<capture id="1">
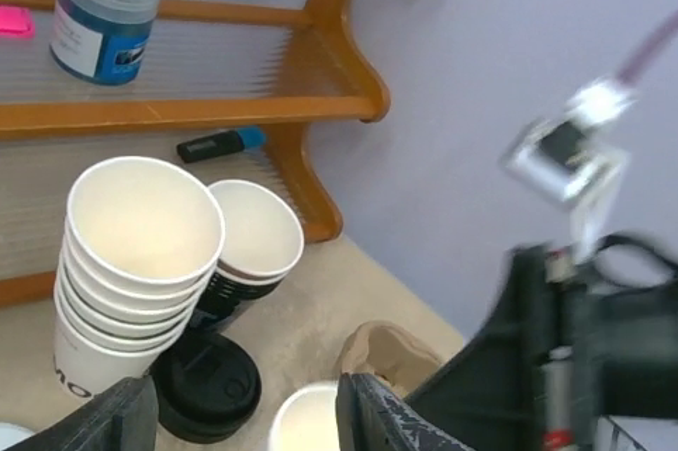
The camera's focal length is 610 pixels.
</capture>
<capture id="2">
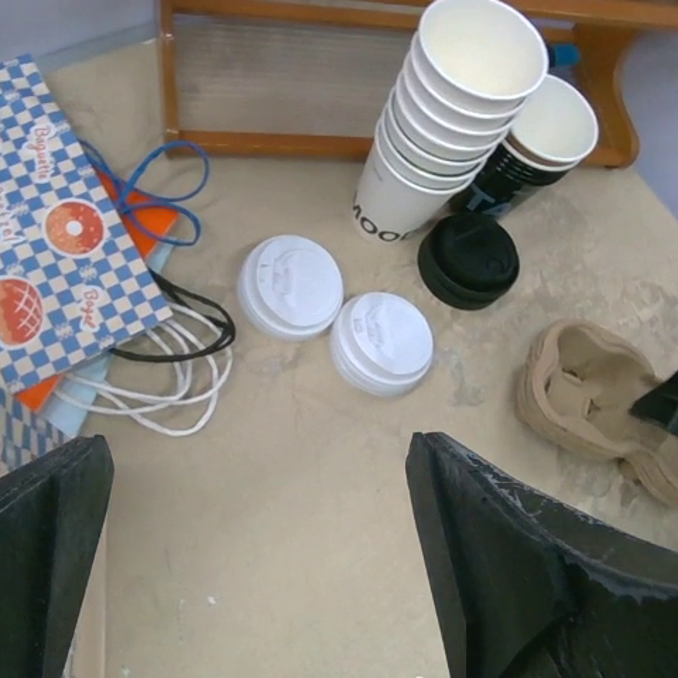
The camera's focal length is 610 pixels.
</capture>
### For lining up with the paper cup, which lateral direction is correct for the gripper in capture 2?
Right.

